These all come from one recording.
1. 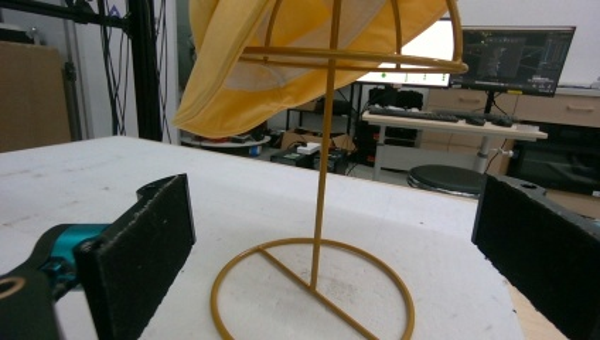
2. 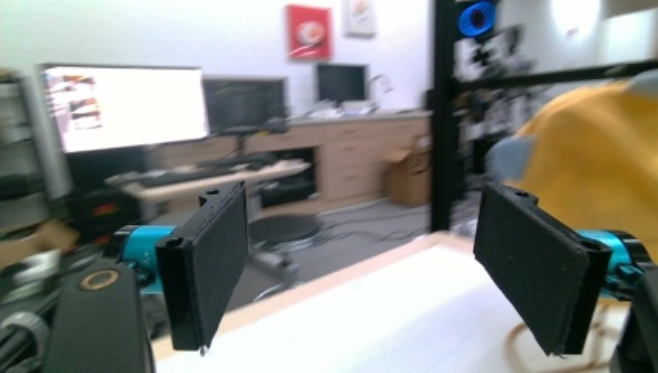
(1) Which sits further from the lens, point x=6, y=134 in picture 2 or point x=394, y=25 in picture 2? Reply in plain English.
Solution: Point x=394, y=25 in picture 2 is further.
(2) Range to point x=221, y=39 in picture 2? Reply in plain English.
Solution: I'd estimate 114.9 inches.
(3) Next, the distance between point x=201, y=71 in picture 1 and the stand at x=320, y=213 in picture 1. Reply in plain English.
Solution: 4.9 inches or so.
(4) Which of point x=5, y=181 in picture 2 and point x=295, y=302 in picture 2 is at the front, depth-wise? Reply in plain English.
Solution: Point x=295, y=302 in picture 2, I think.
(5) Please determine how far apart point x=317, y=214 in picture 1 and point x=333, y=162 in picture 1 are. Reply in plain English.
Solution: About 66.1 inches, straight-line.
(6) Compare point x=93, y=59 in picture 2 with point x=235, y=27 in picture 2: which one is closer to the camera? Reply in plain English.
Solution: Pretty sure it's point x=93, y=59 in picture 2.
